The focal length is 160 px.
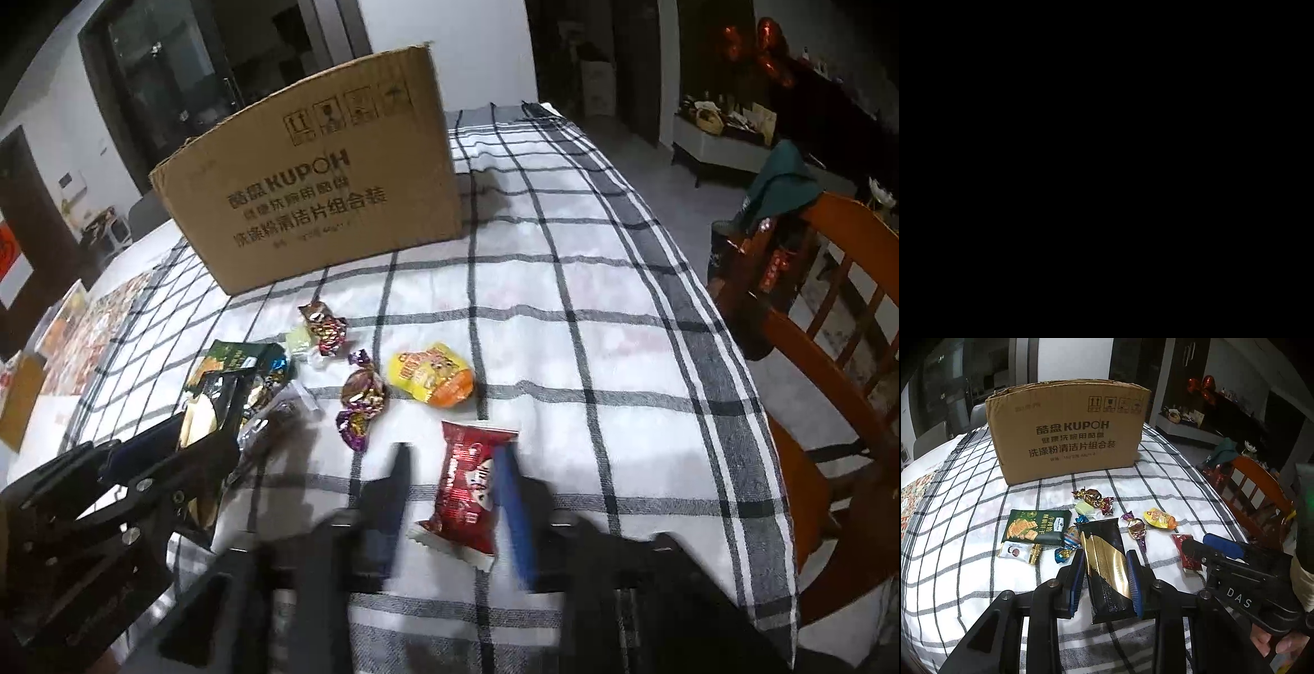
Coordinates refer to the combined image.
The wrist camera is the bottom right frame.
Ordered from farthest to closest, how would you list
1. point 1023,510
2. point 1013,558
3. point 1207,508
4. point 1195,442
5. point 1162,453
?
point 1195,442 > point 1162,453 > point 1207,508 > point 1023,510 > point 1013,558

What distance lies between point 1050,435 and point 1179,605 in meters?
0.230

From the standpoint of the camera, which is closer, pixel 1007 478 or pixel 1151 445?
pixel 1007 478

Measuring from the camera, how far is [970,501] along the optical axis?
20.5 centimetres

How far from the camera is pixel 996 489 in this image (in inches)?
8.92

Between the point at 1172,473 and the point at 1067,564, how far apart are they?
0.263m

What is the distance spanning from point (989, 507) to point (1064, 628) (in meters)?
0.205

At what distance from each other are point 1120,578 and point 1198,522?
18.4 centimetres

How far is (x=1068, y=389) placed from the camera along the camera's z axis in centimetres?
14.8

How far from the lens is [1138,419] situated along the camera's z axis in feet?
0.695

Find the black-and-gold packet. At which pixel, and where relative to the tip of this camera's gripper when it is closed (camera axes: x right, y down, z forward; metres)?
(1106, 565), offset (0.001, 0.003, -0.019)

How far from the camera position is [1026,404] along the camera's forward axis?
143 millimetres

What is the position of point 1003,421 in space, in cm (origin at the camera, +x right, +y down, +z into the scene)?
(-13.2, -11.9, 14.8)

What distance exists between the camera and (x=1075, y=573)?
90 millimetres

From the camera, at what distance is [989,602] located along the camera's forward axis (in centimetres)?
12.0

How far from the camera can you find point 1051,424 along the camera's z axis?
0.588 feet

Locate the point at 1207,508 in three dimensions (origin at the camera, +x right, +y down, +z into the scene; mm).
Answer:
(185, -10, 246)

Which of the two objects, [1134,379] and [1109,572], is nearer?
[1109,572]

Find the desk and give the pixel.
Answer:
[965,545]
